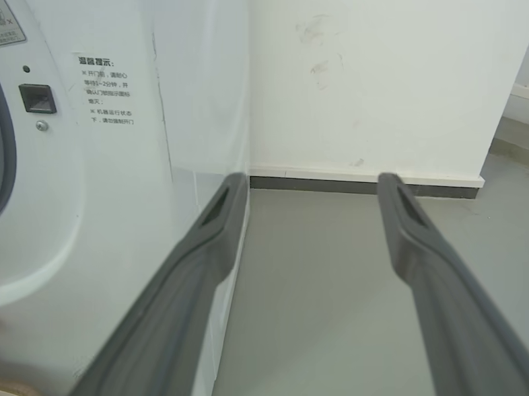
Which side of the sticker near [108, 82] would you tap to send it away from the middle of the picture, left or right?
right

Laying a cloth over one half of the frame, right or left, which half leaves the sticker near [108, 82] covered?
left

